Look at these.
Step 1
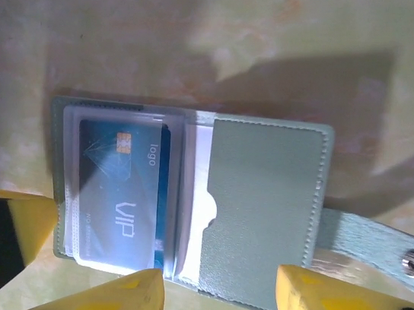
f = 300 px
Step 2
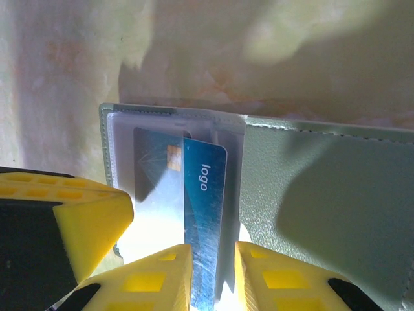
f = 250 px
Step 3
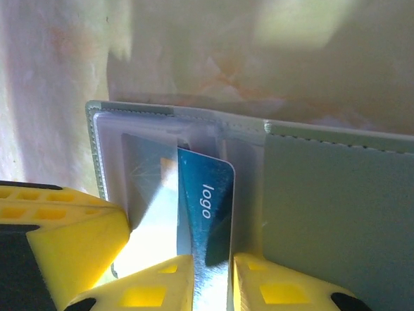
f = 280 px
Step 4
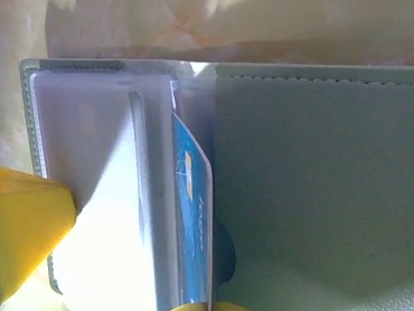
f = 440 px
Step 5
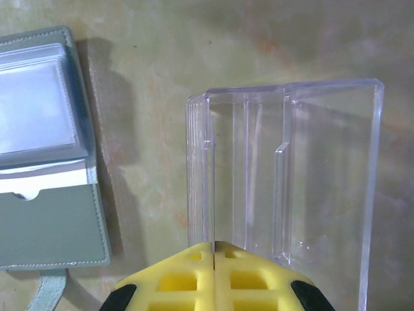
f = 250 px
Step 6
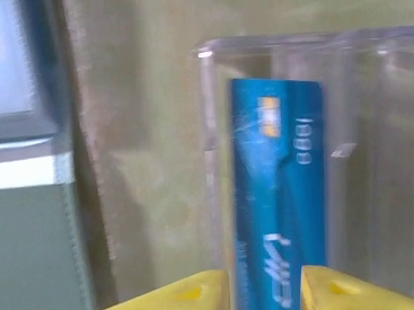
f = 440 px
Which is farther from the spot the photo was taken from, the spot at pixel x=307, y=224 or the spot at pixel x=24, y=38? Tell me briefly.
The spot at pixel x=24, y=38, I'd say.

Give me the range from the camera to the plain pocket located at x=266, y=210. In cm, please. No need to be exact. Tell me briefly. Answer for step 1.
Approximately 15 centimetres.

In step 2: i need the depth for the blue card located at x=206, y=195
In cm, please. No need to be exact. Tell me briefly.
Close to 11 centimetres.

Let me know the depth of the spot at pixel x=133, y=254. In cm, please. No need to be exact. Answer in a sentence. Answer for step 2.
The camera is 15 centimetres from the spot at pixel x=133, y=254.

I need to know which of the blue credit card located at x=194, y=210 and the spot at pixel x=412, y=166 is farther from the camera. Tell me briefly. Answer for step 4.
The blue credit card located at x=194, y=210, by depth.

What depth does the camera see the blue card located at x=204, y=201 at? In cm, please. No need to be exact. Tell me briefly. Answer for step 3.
About 9 centimetres.

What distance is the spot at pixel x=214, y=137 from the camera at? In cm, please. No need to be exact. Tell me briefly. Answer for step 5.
Roughly 16 centimetres from the viewpoint.

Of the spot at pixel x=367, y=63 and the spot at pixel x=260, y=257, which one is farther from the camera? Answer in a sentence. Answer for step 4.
I think the spot at pixel x=260, y=257.

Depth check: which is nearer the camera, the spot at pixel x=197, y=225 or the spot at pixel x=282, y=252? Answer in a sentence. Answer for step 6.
That would be the spot at pixel x=282, y=252.

